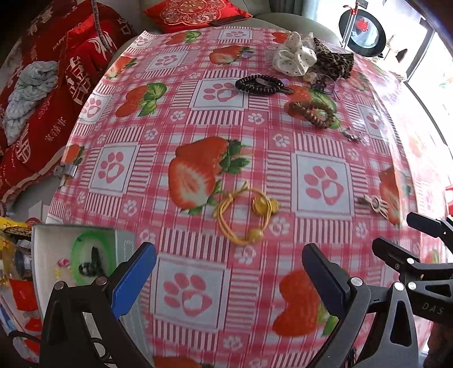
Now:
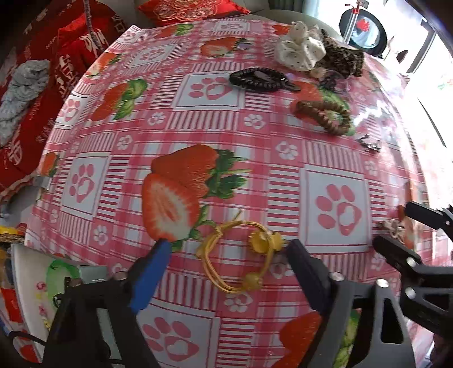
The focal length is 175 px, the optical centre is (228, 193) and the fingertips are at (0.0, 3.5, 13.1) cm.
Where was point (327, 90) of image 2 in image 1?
[317, 92]
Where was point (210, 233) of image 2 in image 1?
[223, 199]
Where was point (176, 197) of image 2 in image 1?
[197, 174]
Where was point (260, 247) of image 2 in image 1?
[261, 209]
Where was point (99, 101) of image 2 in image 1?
[121, 100]
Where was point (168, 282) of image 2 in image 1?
[189, 240]
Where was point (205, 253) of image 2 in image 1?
[220, 213]
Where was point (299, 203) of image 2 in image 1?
[291, 179]
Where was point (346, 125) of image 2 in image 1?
[330, 120]
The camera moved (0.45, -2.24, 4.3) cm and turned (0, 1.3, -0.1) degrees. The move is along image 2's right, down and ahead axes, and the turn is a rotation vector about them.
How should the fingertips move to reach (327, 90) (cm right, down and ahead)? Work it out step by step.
Same point in image 1: (317, 92)
Lens distortion: too large to triangulate
Estimated depth ≈ 16.8 cm
Right of the camera ≈ 12.6 cm
Down from the camera ≈ -13.2 cm
From the fingertips = (right, down, depth) - fingertips = (12.6, -13.2, 16.8) - (0.0, 3.5, 13.1) = (12.6, -16.7, 3.7) cm
Between the fingers? no
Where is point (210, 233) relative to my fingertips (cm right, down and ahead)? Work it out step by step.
Same point in image 1: (223, 199)
Lens distortion: small
Without the rotation = (223, 199) rotated by (0, -1.3, 0.1) degrees = (219, 199)
Parallax in y = 199 - 233 = -34 px
Pixels from centre = 199 - 193 = 6 px
Depth = (focal length × move down - pixels from centre × move ahead) / parallax = (175 × (-2.24) - 6 × 4.3) / (-34) = (-392 - 25.8) / (-34) = -417.8 / (-34) = 12.3 cm
Right of the camera = (x - centre x) × depth / focal length = (210 - 228) × 12.3 / 175 = -1.3 cm
Down from the camera = (y - centre y) × depth / focal length = (233 - 193) × 12.3 / 175 = 2.8 cm
From the fingertips = (right, down, depth) - fingertips = (-1.3, 2.8, 12.3) - (0.0, 3.5, 13.1) = (-1.3, -0.7, -0.8) cm
Between the fingers? yes
